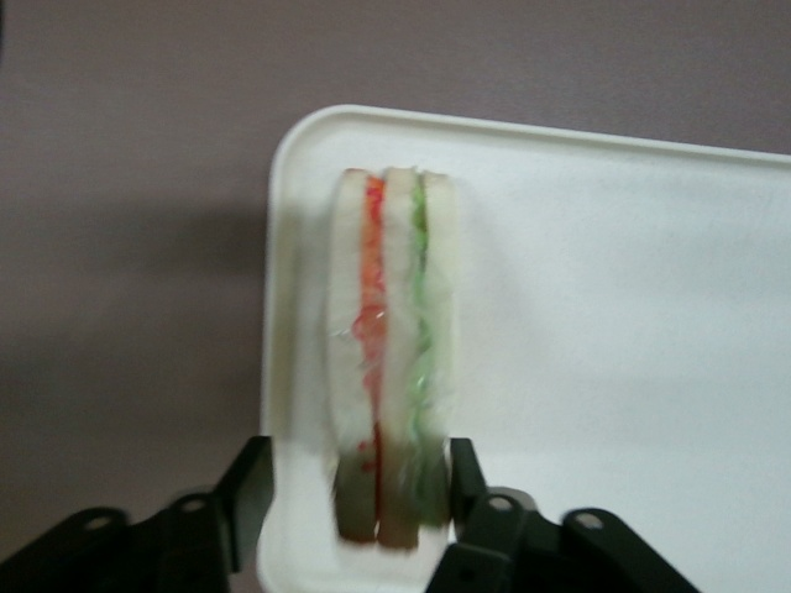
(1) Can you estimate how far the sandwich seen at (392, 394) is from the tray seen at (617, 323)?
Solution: The distance is about 15.3 cm.
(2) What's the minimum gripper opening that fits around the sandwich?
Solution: I'd put it at 3.7 cm.
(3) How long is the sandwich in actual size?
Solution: Around 11.8 cm, longest side.
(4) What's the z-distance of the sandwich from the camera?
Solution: 13.9 cm, roughly.
